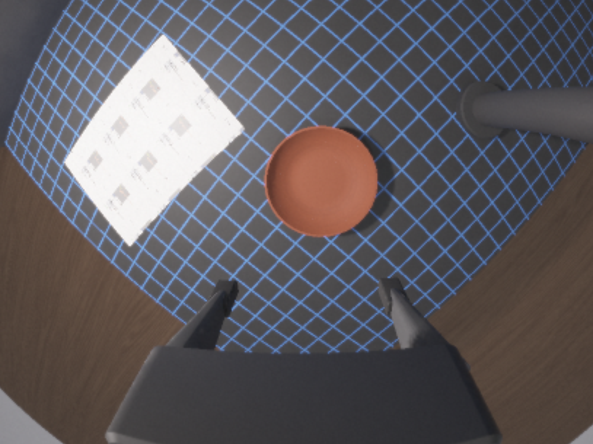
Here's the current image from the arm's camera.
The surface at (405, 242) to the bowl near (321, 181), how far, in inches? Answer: About 6.6 in.
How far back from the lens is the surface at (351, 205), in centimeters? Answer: 44.3 cm from the camera.
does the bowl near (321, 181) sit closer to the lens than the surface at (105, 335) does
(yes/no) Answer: yes
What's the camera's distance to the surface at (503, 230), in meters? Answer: 0.451 m.
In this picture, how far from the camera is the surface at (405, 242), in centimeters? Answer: That's 46.9 cm.
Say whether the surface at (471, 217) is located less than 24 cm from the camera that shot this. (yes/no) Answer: no
